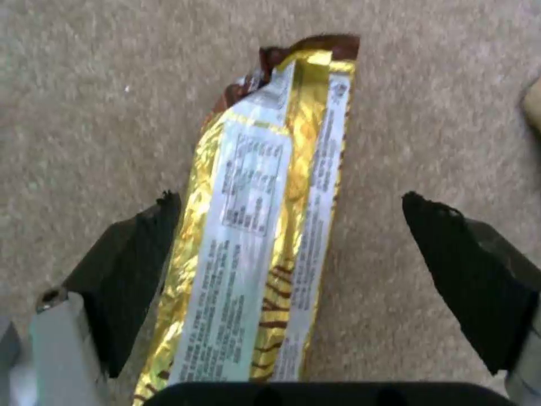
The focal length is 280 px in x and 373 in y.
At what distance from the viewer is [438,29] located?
0.186 m

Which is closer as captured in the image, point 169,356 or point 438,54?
point 169,356

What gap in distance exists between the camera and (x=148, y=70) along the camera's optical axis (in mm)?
153

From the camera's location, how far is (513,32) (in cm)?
19.6

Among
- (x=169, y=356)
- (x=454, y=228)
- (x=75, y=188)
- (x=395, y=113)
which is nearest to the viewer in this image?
(x=454, y=228)

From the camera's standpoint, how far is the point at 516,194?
177 millimetres

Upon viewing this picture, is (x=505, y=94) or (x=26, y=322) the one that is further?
(x=505, y=94)

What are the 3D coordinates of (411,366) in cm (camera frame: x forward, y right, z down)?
(15.2, 7.7, 6.8)

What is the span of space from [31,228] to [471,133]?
0.254 metres

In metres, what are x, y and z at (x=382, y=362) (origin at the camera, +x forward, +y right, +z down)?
(0.151, 0.061, 0.065)

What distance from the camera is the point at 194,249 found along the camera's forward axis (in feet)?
0.401

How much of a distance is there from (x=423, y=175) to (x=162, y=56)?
0.534 feet

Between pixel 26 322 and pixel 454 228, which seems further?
pixel 26 322

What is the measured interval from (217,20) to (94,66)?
0.070m

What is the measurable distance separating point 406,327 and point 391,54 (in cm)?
12.7

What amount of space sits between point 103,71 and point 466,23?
0.233 metres

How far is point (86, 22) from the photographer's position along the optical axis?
0.499 ft

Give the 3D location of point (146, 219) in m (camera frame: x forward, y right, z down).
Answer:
(0.094, -0.043, 0.004)

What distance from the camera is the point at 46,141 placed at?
0.460 ft

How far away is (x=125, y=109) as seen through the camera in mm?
148

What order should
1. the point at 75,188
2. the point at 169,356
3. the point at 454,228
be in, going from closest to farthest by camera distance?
the point at 454,228, the point at 169,356, the point at 75,188

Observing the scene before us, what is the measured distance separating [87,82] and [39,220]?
0.058 m

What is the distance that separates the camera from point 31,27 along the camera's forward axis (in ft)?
0.483
